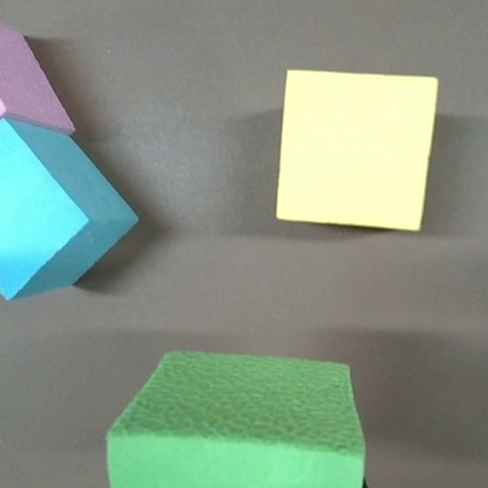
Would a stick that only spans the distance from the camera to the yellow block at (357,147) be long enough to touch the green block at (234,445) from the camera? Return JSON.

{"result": "yes"}

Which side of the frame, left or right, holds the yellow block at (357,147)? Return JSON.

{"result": "right"}

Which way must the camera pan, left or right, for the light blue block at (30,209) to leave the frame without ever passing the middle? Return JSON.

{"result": "right"}

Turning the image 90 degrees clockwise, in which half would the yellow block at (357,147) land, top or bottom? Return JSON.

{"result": "bottom"}

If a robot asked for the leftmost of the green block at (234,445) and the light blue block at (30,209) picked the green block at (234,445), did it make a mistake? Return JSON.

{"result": "yes"}

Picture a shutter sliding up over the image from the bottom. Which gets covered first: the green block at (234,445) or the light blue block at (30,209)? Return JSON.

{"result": "the green block"}

